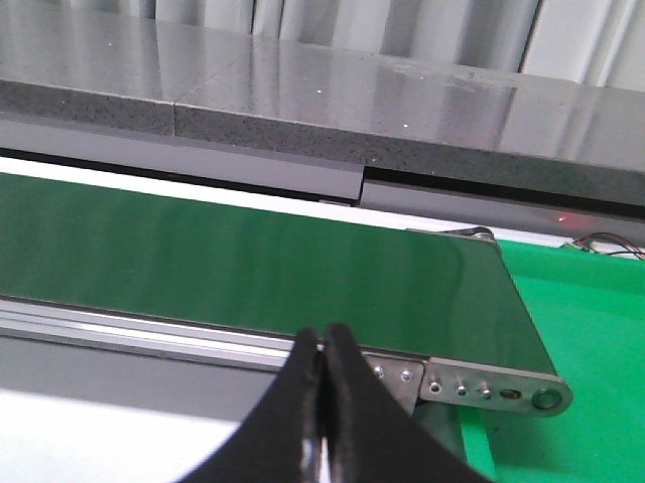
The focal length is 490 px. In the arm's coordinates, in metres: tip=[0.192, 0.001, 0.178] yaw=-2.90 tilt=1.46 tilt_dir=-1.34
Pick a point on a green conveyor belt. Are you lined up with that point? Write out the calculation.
Green conveyor belt: pixel (252, 262)
Spot straight below the gripper: below the picture
Gap right in the picture ≈ -0.042 m
Gap up in the picture ≈ 0.203 m
Picture right, in the arm's axes = (cos(yaw), sin(yaw)) = (cos(-2.90), sin(-2.90)) = (-0.971, -0.239)
Picture up, in the arm's axes = (-sin(yaw), cos(yaw)) = (0.239, -0.971)
Move = gap right * picture right + gap up * picture up = -0.042 * (-0.971, -0.239) + 0.203 * (0.239, -0.971) = (0.089, -0.187) m
Goal = tip + move = (0.192, 0.001) + (0.089, -0.187) = (0.281, -0.186) m
Distance to move = sqrt(0.089^2 + (-0.187)^2) = 0.207 m
Lined up (within 0.02 m)? 0.207 >= 0.02, so no
